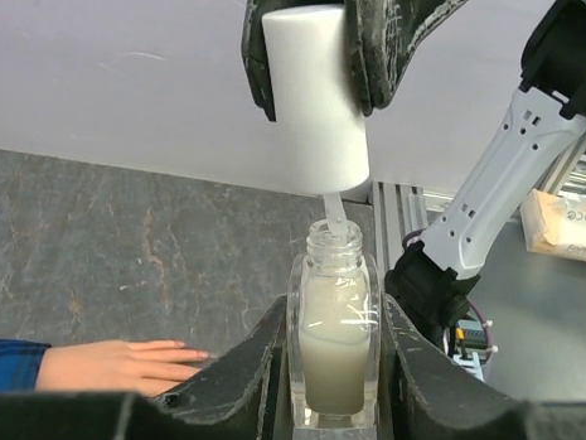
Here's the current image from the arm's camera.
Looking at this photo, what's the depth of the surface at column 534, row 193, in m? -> 0.78m
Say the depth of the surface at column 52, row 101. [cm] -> 80cm
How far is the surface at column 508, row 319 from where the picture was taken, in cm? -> 65cm
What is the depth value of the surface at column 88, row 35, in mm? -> 723mm
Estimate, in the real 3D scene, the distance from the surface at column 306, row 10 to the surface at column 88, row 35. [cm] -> 73cm
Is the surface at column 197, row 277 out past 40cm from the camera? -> yep
